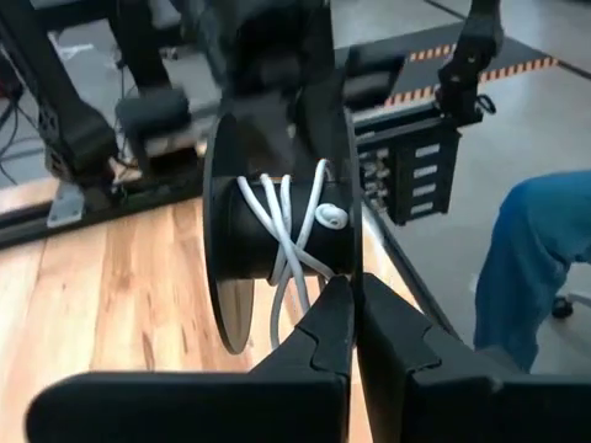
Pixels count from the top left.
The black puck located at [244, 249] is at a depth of 0.124 meters.
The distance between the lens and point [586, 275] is 1.246 meters.
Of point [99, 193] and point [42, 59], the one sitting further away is point [99, 193].
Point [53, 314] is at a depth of 0.507 meters.
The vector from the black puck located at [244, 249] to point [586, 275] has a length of 1.495 meters.
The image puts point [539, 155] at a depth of 1.729 meters.
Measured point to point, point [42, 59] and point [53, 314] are 0.307 meters apart.
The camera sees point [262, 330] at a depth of 0.441 meters.
